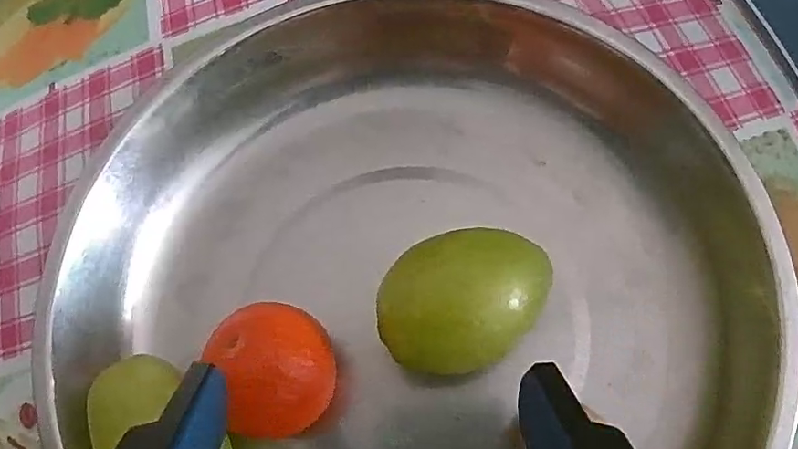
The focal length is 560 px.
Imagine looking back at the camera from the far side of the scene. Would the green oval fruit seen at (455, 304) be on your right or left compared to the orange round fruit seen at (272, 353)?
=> left
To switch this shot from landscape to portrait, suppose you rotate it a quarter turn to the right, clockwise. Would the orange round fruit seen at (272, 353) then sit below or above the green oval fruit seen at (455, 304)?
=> above
